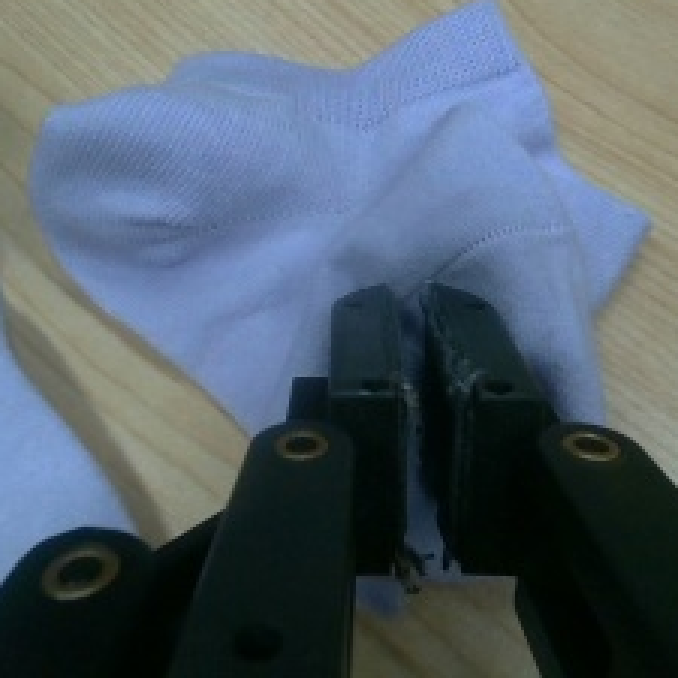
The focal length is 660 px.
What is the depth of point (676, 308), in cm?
12.2
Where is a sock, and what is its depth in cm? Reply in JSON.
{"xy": [257, 188], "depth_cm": 10.1}
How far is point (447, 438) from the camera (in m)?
0.08
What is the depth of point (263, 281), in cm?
10.2
